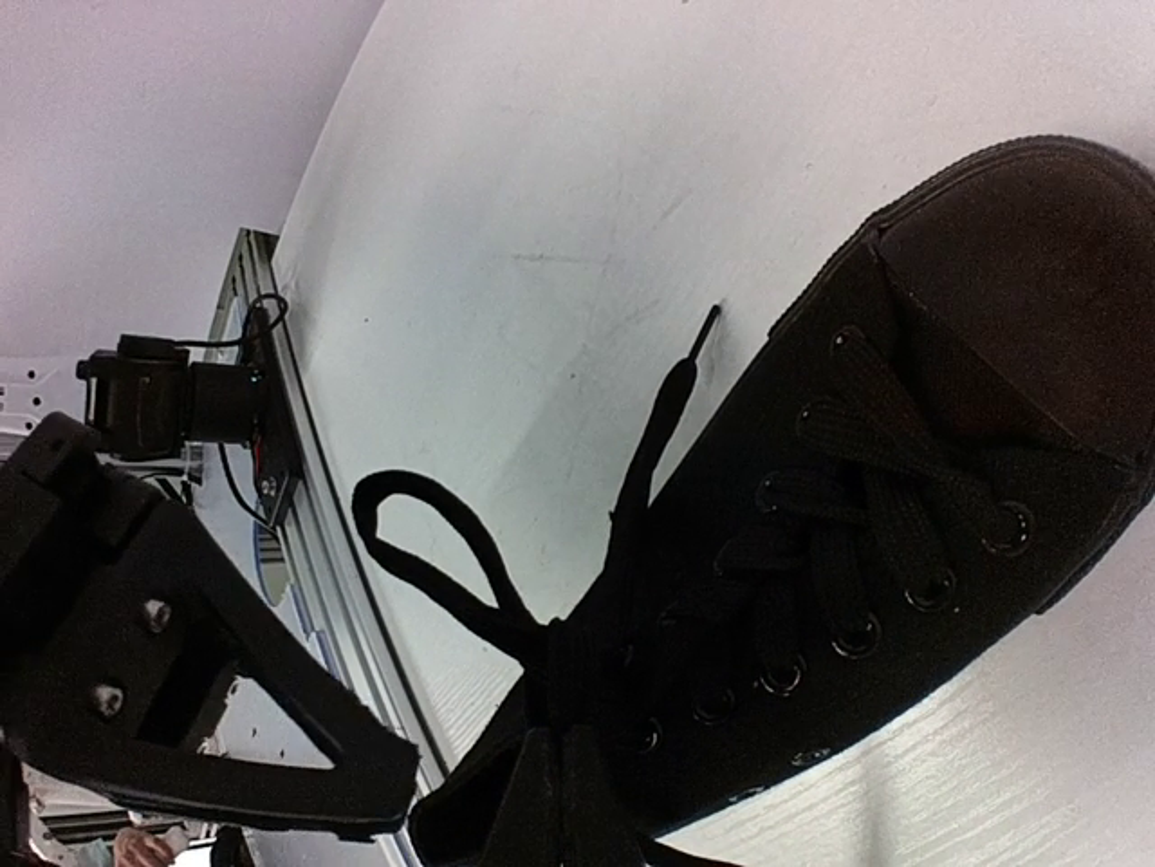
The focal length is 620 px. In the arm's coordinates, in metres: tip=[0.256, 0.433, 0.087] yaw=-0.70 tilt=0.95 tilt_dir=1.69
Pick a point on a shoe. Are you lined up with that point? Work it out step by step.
Shoe: at (924, 459)
Spot straight below the gripper: (695, 699)
Gap right in the image ≈ 0.045 m
Gap up in the image ≈ 0.046 m
Image right, in the arm's axes = (cos(yaw), sin(yaw)) = (cos(-0.70), sin(-0.70)) = (0.765, -0.644)
Image up, in the arm's axes = (-sin(yaw), cos(yaw)) = (0.644, 0.765)
Move = gap right × image right + gap up × image up = 0.045 × (0.765, -0.644) + 0.046 × (0.644, 0.765) = (0.064, 0.006) m
Target = tip + move = (0.256, 0.433) + (0.064, 0.006) = (0.320, 0.439) m
Distance to move = √(0.064² + 0.006²) = 0.064 m
Lined up (within 0.02 m)? 0.064 ≥ 0.02, so no
